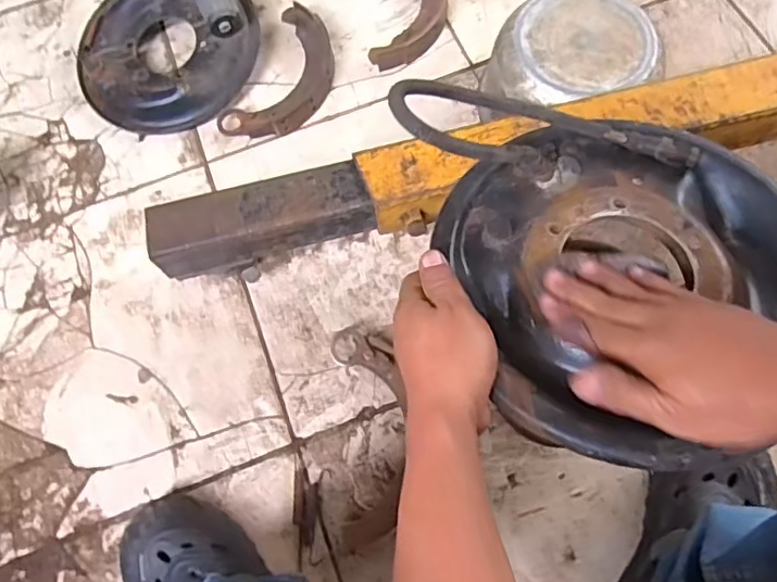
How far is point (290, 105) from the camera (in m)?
0.87
